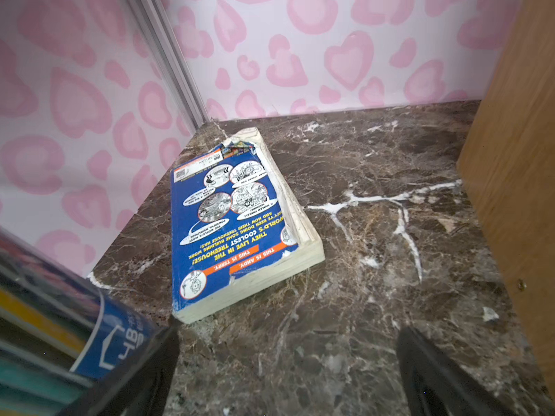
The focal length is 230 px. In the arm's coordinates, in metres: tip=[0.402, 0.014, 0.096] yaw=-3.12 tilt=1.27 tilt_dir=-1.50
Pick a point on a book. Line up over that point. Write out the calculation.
Book: at (246, 240)
Where the gripper would land: (304, 386)
Error right in the picture ≈ -0.044 m
Error up in the picture ≈ 0.096 m
Picture right, in the arm's axes = (cos(yaw), sin(yaw)) = (cos(-3.12), sin(-3.12)) = (-1.000, -0.022)
Picture up, in the arm's axes = (-sin(yaw), cos(yaw)) = (0.022, -1.000)
Move = error right × picture right + error up × picture up = -0.044 × (-1.000, -0.022) + 0.096 × (0.022, -1.000) = (0.046, -0.095) m
New position = tip + move = (0.402, 0.014) + (0.046, -0.095) = (0.448, -0.081) m
Distance to move = √(0.046² + (-0.095)²) = 0.106 m
Lined up before moving (within 0.02 m)? 0.106 ≥ 0.02, so no
